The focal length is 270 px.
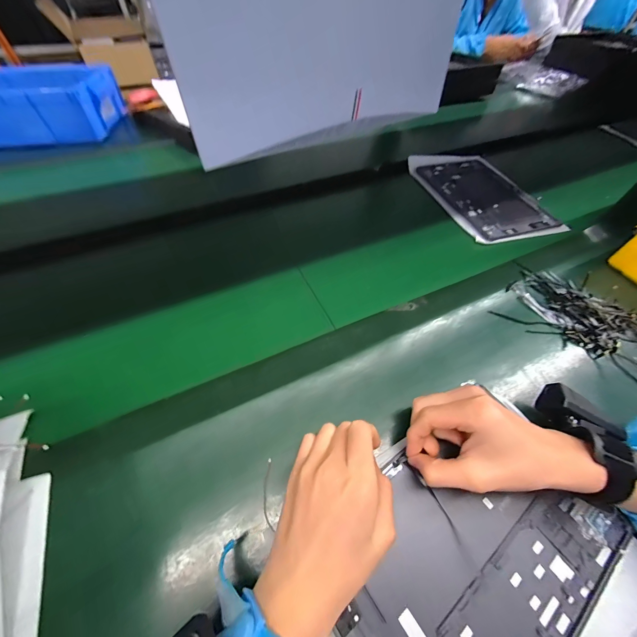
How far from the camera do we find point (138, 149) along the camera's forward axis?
69.1cm

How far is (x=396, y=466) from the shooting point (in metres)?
0.266

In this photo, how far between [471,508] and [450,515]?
0.022 metres

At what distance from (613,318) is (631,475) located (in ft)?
0.829

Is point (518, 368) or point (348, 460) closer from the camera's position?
point (348, 460)

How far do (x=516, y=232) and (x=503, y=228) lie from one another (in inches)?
0.92

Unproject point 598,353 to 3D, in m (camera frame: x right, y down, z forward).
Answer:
(0.361, 0.045, 0.353)

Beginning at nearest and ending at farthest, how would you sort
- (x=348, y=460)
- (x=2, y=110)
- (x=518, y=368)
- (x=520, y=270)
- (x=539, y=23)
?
(x=348, y=460) → (x=518, y=368) → (x=520, y=270) → (x=2, y=110) → (x=539, y=23)

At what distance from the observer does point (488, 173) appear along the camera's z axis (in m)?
0.595

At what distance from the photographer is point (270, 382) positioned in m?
0.305

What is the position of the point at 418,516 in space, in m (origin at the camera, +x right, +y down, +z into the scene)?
(0.090, 0.179, 0.247)

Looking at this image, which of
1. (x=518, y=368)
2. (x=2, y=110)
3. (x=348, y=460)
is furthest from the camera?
(x=2, y=110)

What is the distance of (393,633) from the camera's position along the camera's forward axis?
0.675 ft

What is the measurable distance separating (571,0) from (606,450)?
6.912 feet

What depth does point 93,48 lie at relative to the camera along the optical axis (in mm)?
1728

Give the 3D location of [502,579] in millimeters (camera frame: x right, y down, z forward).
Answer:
(152, 215, 225)

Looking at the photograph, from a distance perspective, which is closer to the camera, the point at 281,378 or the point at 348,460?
the point at 348,460

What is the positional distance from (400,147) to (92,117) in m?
0.831

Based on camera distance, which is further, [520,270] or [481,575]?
[520,270]

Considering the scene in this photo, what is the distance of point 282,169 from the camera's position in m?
0.923

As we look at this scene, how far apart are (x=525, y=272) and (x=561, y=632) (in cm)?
40.0

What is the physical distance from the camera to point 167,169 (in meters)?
0.752

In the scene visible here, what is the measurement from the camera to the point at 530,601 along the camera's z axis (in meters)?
0.219
